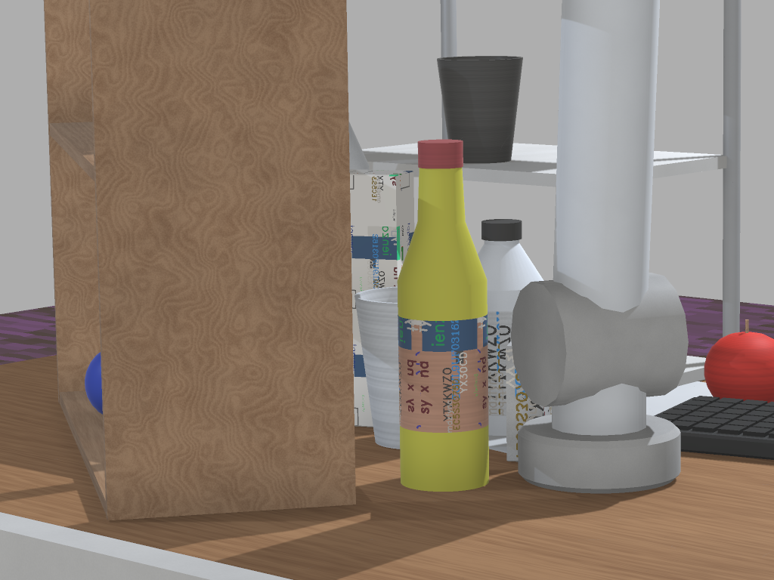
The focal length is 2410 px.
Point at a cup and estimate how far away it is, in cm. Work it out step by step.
Pixel: (481, 104)
Edge pixels: (479, 56), (479, 163)
Apparent span = 163 - 56 = 107 px
Physical span ≈ 8.7 cm
Depth = focal length · physical span / apparent span = 2410 · 8.7 / 107 = 196.0 cm
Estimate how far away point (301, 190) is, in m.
1.527
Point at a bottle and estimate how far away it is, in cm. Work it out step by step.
Pixel: (443, 336)
Edge pixels: (440, 139), (445, 491)
Apparent span = √((445 - 440)² + (491 - 139)²) = 352 px
Physical span ≈ 23.3 cm
Depth = focal length · physical span / apparent span = 2410 · 23.3 / 352 = 159.5 cm
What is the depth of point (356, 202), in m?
1.788
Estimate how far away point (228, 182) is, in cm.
151.6
